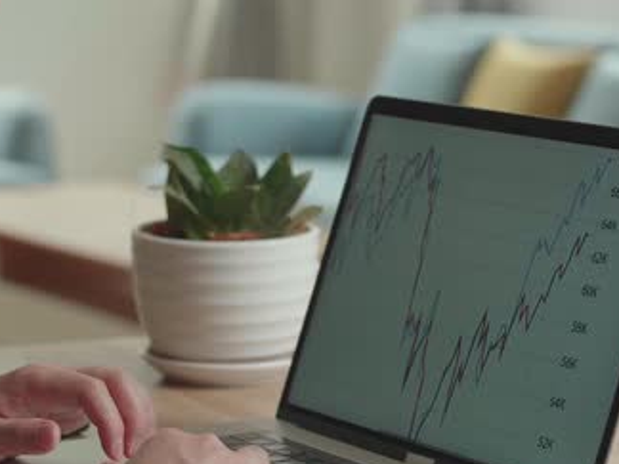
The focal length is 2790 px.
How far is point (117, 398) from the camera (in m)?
1.675
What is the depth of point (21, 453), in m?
1.657
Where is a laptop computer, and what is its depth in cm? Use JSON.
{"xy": [451, 338], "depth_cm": 165.2}
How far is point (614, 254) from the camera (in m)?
1.562
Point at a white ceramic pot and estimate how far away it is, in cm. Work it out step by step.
Position in the image: (224, 295)
Edges: (136, 296), (310, 291)
Size in the image = sqrt((310 - 136)^2 + (296 - 291)^2) = 174 px
True size: about 11.9 cm
Distance = focal length * true size / size in the image = 2790 * 11.9 / 174 = 190.8 cm
